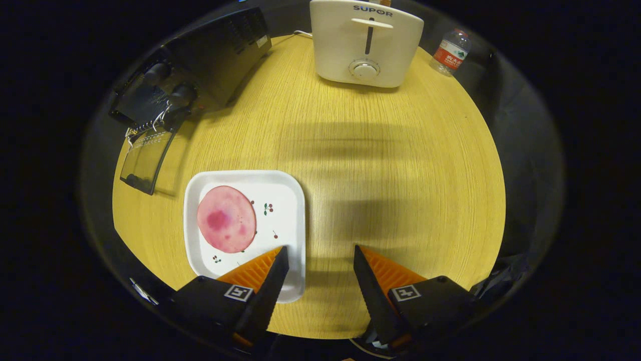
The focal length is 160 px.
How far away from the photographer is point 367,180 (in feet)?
0.542

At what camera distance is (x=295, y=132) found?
0.181 metres

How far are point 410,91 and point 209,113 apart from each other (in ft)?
1.102

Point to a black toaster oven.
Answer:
(200, 65)

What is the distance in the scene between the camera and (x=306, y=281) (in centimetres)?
14.2

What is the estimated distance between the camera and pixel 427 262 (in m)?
0.141

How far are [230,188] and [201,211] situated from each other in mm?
58

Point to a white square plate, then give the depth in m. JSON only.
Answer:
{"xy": [290, 200], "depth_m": 0.162}

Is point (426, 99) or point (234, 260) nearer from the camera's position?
point (234, 260)

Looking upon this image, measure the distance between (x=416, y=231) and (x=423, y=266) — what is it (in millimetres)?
52

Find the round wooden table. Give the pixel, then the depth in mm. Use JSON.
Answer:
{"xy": [400, 175], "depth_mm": 166}

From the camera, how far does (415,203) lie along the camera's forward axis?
0.158 meters

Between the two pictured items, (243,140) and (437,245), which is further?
(243,140)

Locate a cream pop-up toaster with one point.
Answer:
[365,42]

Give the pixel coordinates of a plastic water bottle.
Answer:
(450, 51)

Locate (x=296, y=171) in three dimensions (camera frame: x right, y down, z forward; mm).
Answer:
(-29, -19, 169)

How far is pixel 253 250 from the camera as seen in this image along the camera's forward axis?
15.1cm

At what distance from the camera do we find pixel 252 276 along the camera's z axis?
0.288ft

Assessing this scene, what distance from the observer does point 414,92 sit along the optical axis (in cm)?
19.4

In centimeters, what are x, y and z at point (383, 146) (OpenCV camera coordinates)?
(6.7, -5.3, 17.4)

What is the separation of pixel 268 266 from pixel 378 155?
16.3cm

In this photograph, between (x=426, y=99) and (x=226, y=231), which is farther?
(x=426, y=99)
